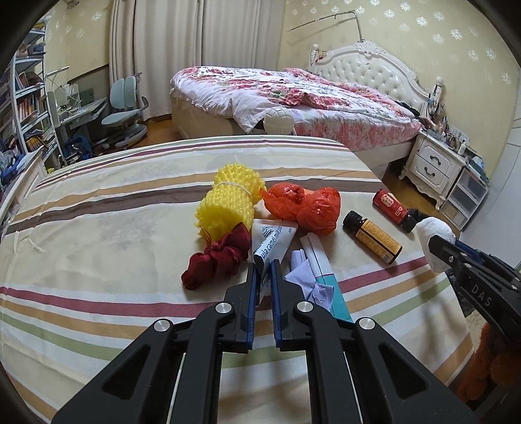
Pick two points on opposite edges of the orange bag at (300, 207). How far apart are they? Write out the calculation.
Physical size ~ 7.0 cm
Edge pixels: (264, 204), (339, 212)
Size in pixels = sqrt((339 - 264)**2 + (212 - 204)**2) = 75 px
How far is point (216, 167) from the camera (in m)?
0.280
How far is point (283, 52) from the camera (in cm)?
242.7
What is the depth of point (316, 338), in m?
0.060
